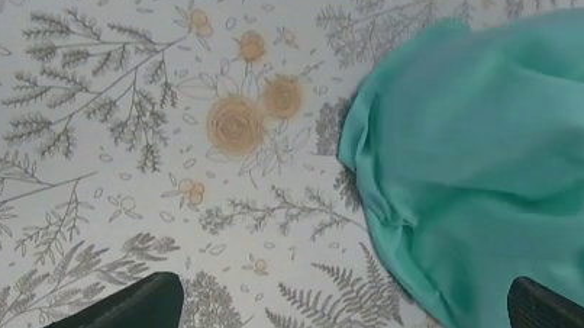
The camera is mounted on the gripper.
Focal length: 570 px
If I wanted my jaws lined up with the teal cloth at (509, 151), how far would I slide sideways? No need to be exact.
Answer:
Right: 4 in
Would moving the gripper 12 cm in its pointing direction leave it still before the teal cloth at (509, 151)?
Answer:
Yes
